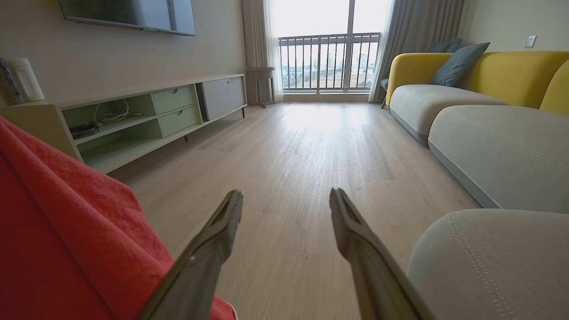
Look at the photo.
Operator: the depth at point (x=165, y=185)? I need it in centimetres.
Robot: Approx. 127.6 cm.
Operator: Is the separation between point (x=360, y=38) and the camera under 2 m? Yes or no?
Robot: No.
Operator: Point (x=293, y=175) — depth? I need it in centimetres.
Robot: Approx. 131.8 cm.
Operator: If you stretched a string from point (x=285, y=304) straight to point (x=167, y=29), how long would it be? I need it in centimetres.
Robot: Approx. 208.9 cm.
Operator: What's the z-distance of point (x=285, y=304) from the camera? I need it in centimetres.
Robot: Approx. 61.3 cm.
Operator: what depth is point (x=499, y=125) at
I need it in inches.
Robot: Approx. 36.0 in.
